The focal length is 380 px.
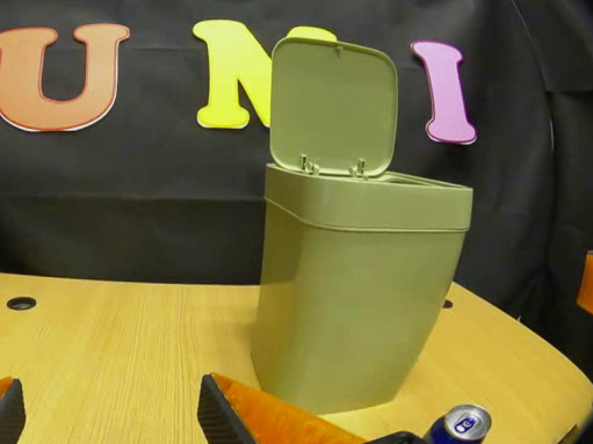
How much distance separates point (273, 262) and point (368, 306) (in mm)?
128

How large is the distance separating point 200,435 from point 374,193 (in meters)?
0.285

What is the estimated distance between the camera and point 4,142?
0.542 meters

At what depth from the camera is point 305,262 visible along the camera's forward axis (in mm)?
314

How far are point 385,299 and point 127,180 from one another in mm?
554

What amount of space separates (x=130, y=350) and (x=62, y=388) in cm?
11.4

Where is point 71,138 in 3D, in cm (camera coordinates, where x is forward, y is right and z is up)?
(60.4, -42.0, 19.4)

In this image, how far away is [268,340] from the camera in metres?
0.393

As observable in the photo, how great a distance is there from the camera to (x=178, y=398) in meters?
0.340

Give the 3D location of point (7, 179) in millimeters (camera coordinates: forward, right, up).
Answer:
(557, -550, 106)

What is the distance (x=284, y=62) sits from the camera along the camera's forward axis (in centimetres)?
42.4

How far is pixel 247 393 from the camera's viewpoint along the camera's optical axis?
0.423 ft

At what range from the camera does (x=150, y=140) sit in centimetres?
67.0

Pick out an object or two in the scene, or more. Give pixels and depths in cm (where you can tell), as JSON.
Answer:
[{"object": "blue pop can", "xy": [457, 428]}, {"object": "olive-green bin", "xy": [359, 292], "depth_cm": 30.9}, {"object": "wooden desk", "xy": [98, 362], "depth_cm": 36.2}]

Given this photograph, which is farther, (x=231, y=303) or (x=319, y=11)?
(x=319, y=11)

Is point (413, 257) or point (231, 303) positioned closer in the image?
point (413, 257)

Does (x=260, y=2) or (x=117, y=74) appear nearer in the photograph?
(x=117, y=74)

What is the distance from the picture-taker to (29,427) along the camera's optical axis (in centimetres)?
22.7
